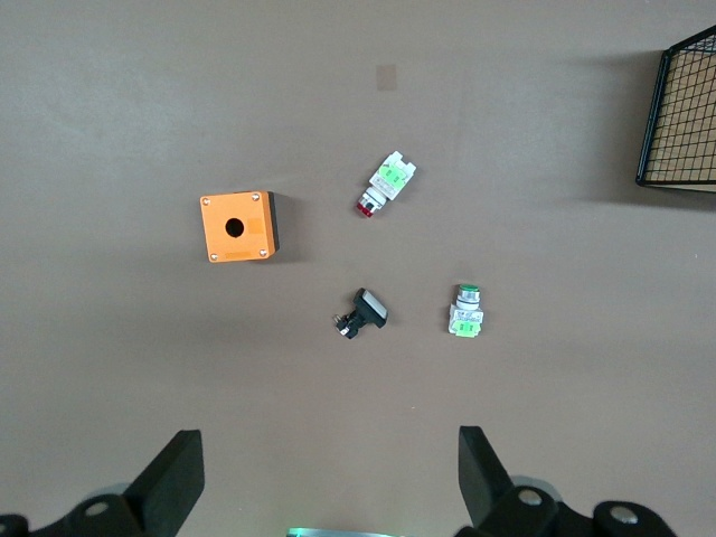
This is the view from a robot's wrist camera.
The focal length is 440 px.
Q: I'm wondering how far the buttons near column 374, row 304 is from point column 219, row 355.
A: 22.8 centimetres.
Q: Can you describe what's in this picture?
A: A grey surface seen from above with some small electrical-looking parts, a box with a round hole, part of a black wire mesh basket, and dark gripper fingers at the bottom edge.
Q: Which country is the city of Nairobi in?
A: Kenya
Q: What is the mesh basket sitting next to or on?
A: It's on the plain grey surface, off to the right of the small parts.
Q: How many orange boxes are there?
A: There is one orange box.
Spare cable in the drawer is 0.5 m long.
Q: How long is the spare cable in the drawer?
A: 0.5 m
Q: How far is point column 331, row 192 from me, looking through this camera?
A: 54.7 centimetres.
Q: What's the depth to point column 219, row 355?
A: 59.5 centimetres.
